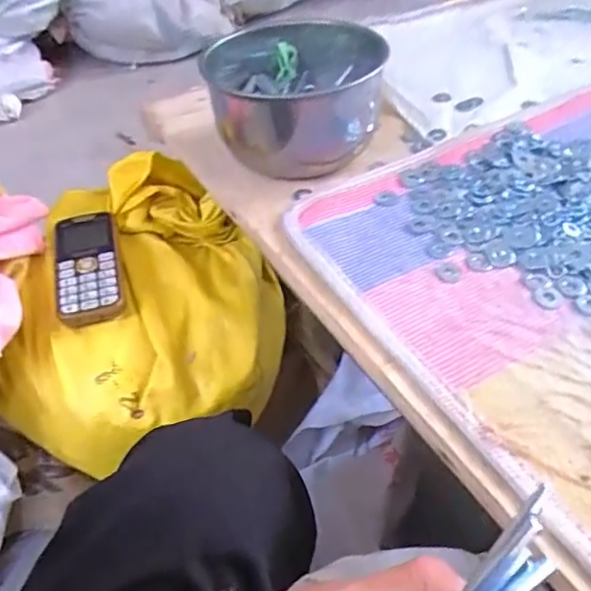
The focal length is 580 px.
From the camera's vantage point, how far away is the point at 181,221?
591 millimetres

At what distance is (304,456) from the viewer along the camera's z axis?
594 millimetres

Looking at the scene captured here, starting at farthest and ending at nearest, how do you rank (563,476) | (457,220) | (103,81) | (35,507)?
(103,81)
(35,507)
(457,220)
(563,476)

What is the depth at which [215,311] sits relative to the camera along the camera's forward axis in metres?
0.522

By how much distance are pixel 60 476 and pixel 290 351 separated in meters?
0.251

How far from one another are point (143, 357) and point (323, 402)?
190 millimetres

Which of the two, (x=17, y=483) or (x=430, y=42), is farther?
(x=430, y=42)

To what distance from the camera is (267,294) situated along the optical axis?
552mm

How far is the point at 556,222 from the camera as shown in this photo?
451mm

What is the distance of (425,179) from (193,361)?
264mm

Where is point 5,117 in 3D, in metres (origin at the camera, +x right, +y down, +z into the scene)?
(-0.774, -0.475, 1.545)

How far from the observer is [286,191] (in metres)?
0.528

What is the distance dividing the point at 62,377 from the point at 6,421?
0.314 feet

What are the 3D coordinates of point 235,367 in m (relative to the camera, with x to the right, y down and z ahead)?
(-0.053, 0.063, 0.505)

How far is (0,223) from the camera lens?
52.4 centimetres

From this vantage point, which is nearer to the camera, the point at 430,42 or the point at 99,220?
the point at 99,220

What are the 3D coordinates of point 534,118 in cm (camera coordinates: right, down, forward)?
(24.2, -18.0, 58.7)

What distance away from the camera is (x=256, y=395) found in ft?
1.704

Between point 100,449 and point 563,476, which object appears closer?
point 563,476

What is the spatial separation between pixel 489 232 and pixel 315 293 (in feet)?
0.484

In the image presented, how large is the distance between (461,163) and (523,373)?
24.5 cm

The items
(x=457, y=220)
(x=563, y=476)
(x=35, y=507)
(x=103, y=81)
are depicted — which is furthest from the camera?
(x=103, y=81)

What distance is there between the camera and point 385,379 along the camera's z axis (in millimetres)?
372
